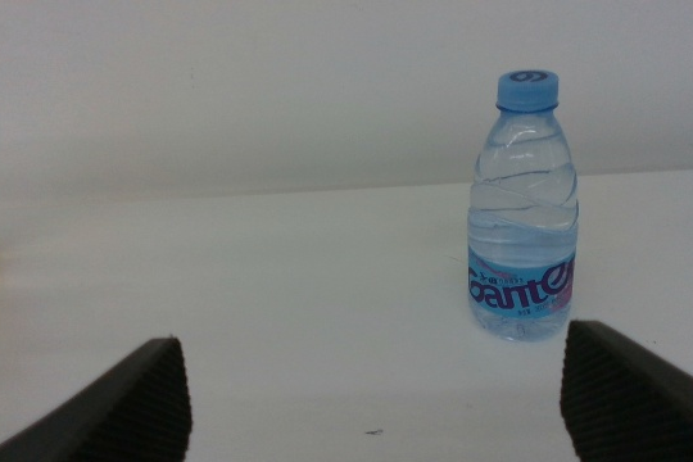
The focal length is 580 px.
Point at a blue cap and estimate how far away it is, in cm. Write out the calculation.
Pixel: (528, 87)
Edges: (498, 89), (557, 92)
Apparent size = √((557 − 498)² + (92 − 89)²) = 59 px
Actual size ≈ 3.1 cm
Depth = focal length × actual size / apparent size = 580 × 3.1 / 59 = 30.5 cm
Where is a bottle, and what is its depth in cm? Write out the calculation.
Pixel: (522, 217)
Edges: (471, 202), (577, 208)
Apparent size = √((577 − 471)² + (208 − 202)²) = 106 px
Actual size ≈ 6.0 cm
Depth = focal length × actual size / apparent size = 580 × 6.0 / 106 = 32.8 cm
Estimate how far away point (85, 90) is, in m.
0.623
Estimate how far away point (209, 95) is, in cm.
62.2
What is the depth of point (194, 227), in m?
0.562
